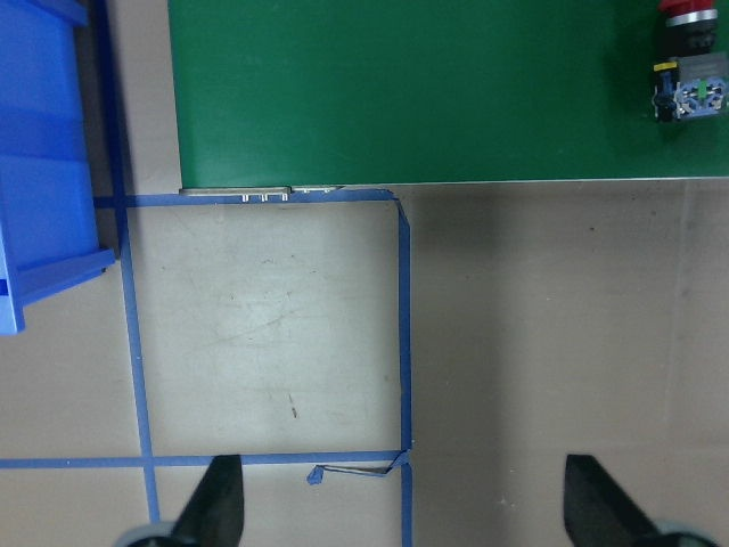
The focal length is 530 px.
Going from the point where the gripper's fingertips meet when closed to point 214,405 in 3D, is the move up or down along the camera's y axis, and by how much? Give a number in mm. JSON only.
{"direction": "down", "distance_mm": 60}

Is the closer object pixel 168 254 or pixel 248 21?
pixel 248 21

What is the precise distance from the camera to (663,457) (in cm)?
49.0

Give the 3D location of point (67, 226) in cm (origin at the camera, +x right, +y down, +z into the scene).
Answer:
(-22.7, -3.8, 40.0)

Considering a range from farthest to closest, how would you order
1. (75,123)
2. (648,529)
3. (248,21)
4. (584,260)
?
(584,260) → (75,123) → (248,21) → (648,529)

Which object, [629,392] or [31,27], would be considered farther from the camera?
[629,392]

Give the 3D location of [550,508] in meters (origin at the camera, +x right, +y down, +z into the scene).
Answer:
(0.173, 0.221, 0.499)

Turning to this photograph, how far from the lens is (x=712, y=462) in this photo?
1.611ft

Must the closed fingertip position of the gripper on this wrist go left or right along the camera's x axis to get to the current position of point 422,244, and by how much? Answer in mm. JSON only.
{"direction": "right", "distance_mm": 34}

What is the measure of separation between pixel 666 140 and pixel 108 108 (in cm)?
42.8

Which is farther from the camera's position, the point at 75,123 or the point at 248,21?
the point at 75,123

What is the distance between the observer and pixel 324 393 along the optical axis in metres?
0.477

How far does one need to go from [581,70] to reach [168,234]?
1.133ft

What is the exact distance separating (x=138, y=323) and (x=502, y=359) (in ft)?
1.064

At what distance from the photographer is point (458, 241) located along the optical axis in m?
0.452

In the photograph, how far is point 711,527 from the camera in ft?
1.652

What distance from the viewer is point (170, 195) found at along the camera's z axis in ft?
1.457

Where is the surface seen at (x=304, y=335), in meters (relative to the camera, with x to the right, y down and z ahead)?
(-0.056, 0.053, 0.467)

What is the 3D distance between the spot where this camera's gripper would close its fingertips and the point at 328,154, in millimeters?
257

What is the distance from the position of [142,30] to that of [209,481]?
1.335 feet

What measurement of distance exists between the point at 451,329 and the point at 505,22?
246mm

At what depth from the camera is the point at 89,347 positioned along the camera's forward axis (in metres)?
0.469

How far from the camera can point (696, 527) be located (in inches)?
19.82

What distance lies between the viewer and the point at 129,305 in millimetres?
462

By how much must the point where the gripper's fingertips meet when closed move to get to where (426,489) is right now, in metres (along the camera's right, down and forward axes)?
(0.043, 0.143, 0.334)

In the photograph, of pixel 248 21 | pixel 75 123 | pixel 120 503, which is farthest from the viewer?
pixel 120 503

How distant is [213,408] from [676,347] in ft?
1.374
